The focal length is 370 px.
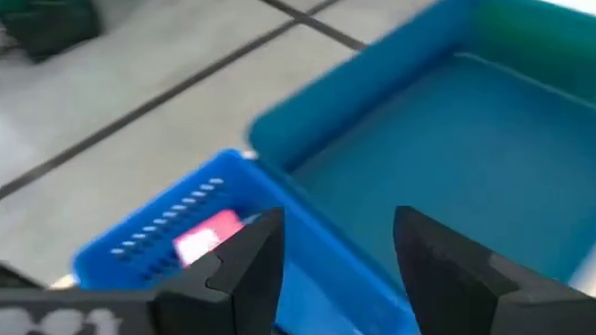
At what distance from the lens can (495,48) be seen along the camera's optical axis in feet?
1.06

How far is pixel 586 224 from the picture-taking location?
22.7cm

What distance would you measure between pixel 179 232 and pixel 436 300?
191mm

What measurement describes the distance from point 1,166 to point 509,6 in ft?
6.78

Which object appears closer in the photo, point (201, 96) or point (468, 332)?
point (468, 332)

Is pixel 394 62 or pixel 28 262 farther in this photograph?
pixel 28 262

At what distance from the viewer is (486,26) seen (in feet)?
1.05

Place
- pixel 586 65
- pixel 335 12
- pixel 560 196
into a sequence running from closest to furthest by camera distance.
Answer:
pixel 560 196 < pixel 586 65 < pixel 335 12

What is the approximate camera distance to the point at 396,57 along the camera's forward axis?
0.30m

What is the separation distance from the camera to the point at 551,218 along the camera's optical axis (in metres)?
0.23

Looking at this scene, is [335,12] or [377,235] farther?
[335,12]

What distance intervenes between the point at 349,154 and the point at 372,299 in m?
0.14

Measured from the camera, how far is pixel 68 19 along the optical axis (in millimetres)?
2152

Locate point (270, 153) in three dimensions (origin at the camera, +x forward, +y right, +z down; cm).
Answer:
(25.4, -1.9, -1.0)

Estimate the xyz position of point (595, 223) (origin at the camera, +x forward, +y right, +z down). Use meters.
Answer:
(0.227, 0.191, 0.036)

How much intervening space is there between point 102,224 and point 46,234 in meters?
0.23

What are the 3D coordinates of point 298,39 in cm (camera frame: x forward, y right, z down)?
(192.7, 0.6, -68.0)

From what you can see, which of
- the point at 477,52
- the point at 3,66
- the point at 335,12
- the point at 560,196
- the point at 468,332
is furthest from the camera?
the point at 3,66

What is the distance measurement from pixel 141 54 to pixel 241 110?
0.88 metres

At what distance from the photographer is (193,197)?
0.23 meters

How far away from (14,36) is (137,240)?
246.6cm

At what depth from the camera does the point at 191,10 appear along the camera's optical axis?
7.639ft

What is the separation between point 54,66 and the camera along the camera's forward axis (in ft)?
7.04
